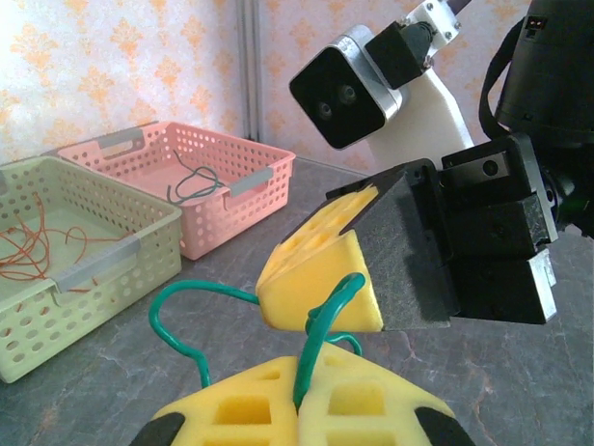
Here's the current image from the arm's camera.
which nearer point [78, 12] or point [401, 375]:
point [401, 375]
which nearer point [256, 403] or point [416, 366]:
point [256, 403]
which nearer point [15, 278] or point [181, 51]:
point [15, 278]
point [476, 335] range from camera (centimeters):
37.1
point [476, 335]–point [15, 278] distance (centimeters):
50.3
